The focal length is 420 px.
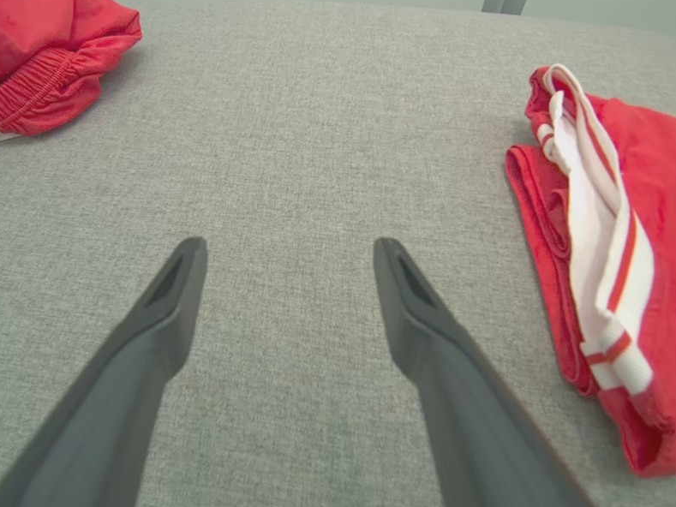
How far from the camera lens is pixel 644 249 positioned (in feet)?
0.558

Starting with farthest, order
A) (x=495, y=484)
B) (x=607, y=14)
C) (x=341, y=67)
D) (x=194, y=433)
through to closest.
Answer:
1. (x=607, y=14)
2. (x=341, y=67)
3. (x=194, y=433)
4. (x=495, y=484)

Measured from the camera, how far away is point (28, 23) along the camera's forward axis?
0.195 m

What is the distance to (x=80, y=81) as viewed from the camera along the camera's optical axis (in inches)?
8.26

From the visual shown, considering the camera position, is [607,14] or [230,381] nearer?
[230,381]

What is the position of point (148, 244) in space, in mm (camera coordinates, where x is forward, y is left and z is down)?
(175, 82, -4)

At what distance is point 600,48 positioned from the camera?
0.339 m

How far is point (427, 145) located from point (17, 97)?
0.215 metres

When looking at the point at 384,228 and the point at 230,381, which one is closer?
the point at 230,381

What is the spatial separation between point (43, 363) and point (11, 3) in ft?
0.672

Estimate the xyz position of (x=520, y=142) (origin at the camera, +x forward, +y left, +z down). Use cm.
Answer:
(23.9, -9.8, -6.0)

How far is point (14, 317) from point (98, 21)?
0.630ft

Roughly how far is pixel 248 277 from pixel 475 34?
0.283 meters

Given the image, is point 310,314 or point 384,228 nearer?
point 310,314

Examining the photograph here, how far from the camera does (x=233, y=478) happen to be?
0.136 metres

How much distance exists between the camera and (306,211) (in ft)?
0.639

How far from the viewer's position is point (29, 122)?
0.196m

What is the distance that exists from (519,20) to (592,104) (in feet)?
0.631

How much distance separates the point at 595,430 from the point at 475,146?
5.56 inches

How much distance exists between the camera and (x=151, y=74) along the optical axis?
10.10 inches

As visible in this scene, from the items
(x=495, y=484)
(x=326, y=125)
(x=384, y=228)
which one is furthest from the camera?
(x=326, y=125)

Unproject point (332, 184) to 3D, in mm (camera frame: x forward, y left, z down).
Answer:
(206, 3, -34)

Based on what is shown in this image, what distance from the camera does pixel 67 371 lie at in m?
0.143
